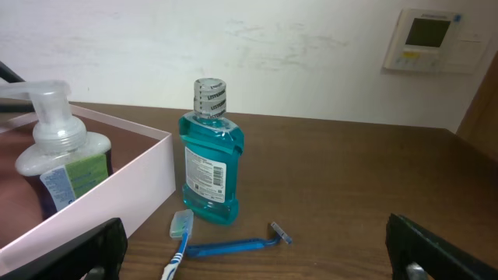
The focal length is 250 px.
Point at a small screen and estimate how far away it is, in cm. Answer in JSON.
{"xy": [429, 40], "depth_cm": 54.8}
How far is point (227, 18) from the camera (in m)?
0.525
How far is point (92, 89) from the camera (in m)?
0.596
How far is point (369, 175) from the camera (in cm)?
44.5
